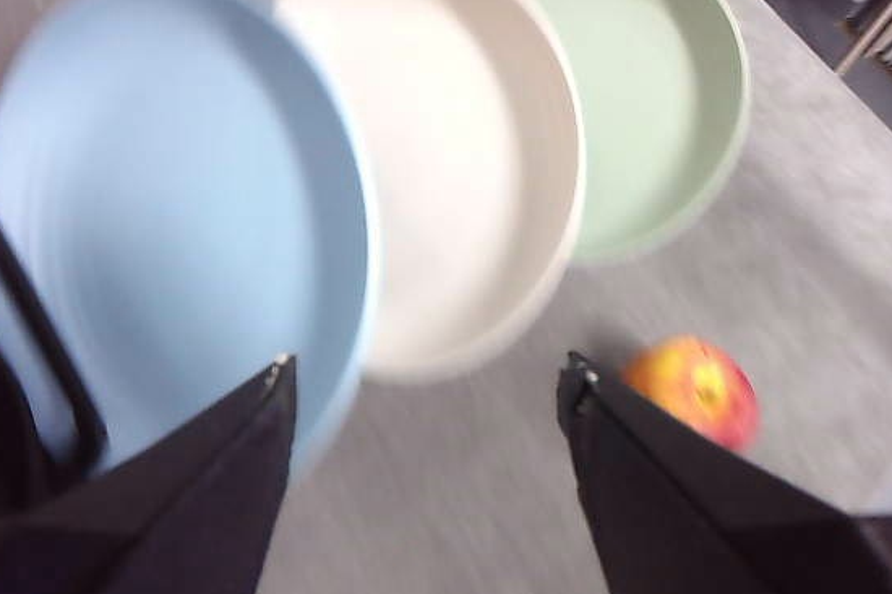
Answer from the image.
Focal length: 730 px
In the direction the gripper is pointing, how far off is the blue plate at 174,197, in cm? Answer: 18 cm
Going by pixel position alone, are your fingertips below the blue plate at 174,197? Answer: yes
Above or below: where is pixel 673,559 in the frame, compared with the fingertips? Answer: below
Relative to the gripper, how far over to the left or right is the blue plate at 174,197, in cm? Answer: left 11 cm
